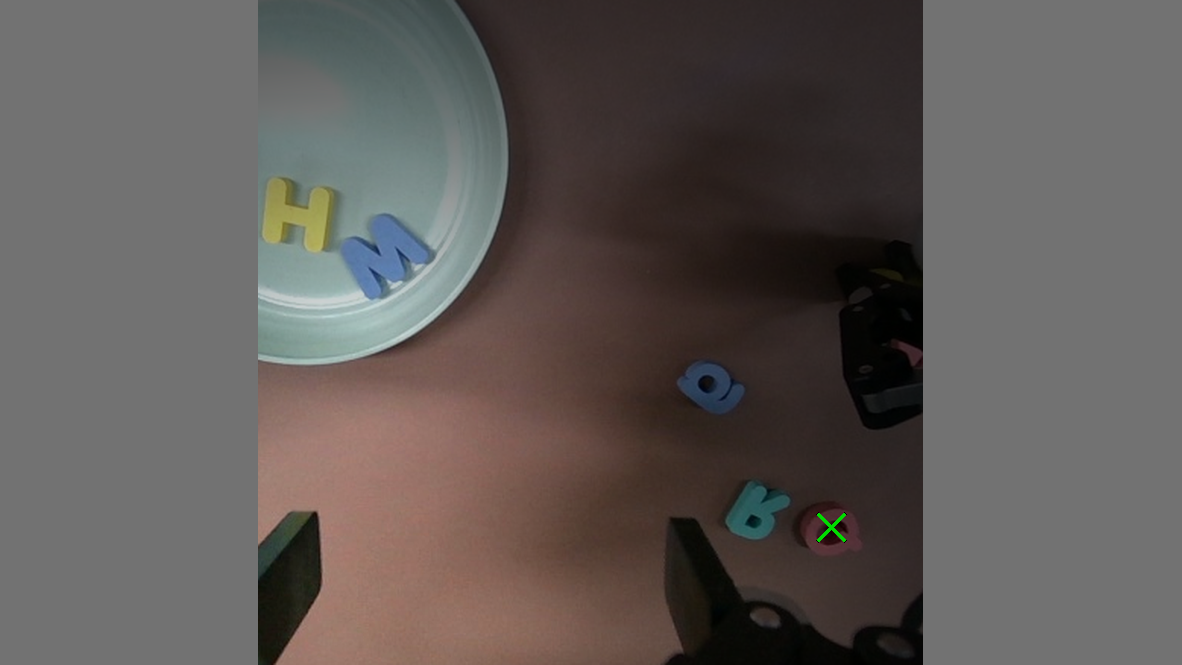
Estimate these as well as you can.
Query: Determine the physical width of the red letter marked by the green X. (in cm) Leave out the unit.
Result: 3.6
